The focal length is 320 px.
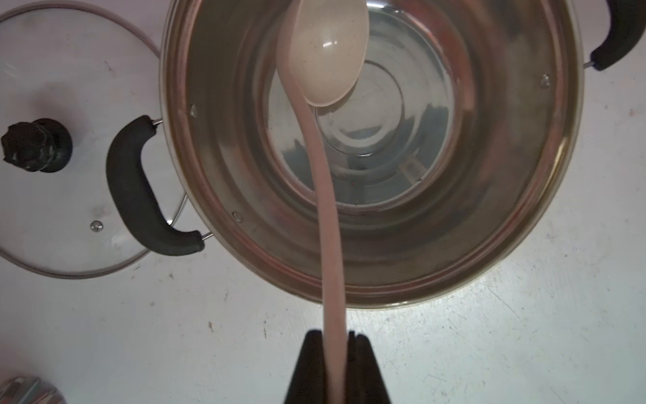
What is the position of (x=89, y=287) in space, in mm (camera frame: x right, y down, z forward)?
(-238, 80, 353)

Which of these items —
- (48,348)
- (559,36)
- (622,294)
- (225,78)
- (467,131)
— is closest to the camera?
(559,36)

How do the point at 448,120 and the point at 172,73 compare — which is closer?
the point at 172,73

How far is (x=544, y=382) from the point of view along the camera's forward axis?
0.35 m

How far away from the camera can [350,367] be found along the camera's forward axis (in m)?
0.08

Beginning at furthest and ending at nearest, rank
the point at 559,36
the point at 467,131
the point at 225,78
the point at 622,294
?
the point at 622,294, the point at 467,131, the point at 225,78, the point at 559,36

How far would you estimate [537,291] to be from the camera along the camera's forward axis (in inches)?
13.19

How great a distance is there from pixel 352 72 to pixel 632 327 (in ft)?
1.26

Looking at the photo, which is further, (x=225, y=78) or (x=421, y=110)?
(x=421, y=110)

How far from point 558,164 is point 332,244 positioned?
0.583 feet

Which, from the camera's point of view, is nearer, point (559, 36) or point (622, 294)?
point (559, 36)

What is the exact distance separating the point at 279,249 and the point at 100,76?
245mm

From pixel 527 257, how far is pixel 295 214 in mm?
244

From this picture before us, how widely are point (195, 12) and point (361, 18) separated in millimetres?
118

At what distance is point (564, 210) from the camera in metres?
0.32

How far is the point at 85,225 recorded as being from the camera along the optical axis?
338 mm

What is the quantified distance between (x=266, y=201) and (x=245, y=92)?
8.8 cm

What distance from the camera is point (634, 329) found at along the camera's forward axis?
1.100 ft

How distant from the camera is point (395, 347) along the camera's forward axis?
352mm

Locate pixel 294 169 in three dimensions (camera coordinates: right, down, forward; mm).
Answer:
(-27, -32, 320)

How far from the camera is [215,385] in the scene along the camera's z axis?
1.202 ft

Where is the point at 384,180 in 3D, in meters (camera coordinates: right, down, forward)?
(0.064, -0.021, 0.323)

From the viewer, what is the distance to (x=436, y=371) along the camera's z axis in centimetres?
35.5
